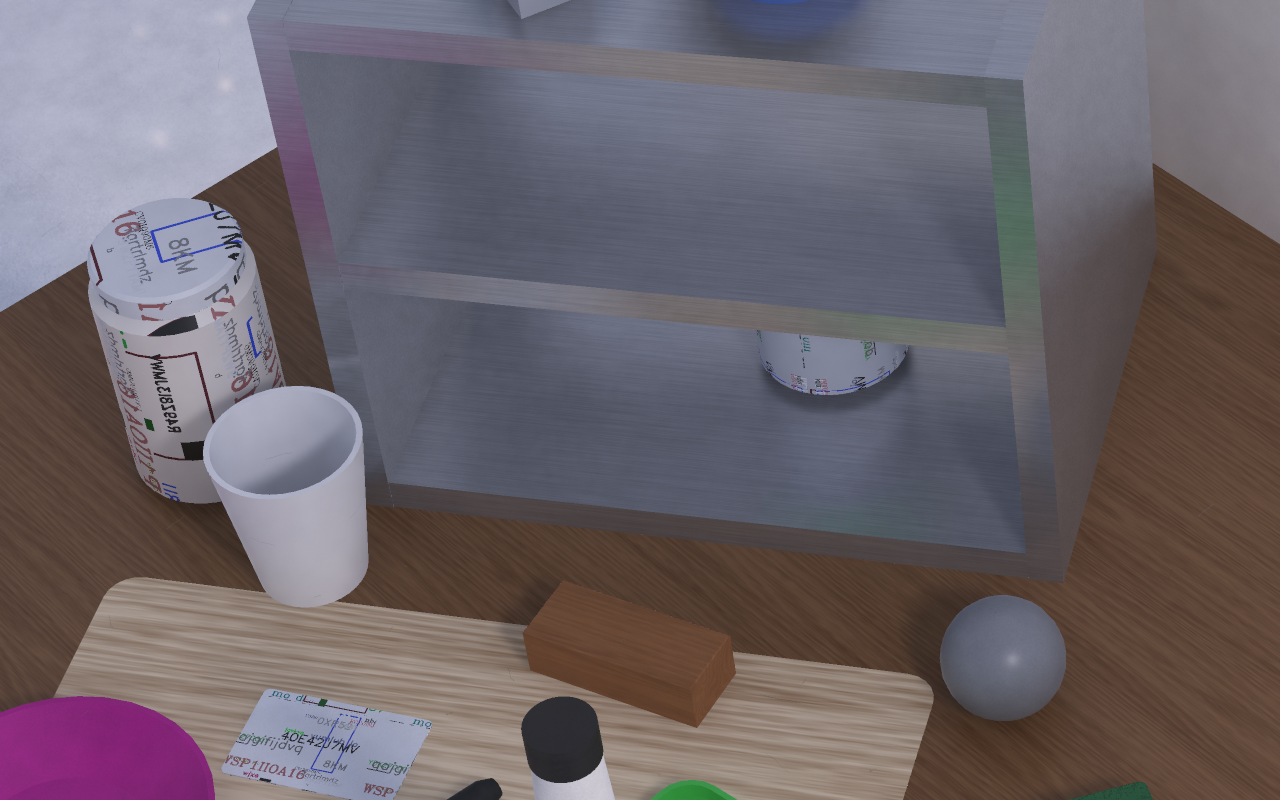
the cup at <294, 490> camera distance (m): 2.10
camera-nearest of the card at <326, 747> and pixel <196, 187>: card at <326, 747>
distance camera to the block at <630, 653> (m): 1.99
the ball at <1003, 658> distance from viewpoint (m): 1.93
camera range to pixel <727, 526> (m): 2.07
depth at pixel <193, 250> (m): 2.07
pixel <233, 253> distance from viewpoint (m): 2.06
measured distance the block at <630, 653> to the ball at <1003, 658> (m): 0.18
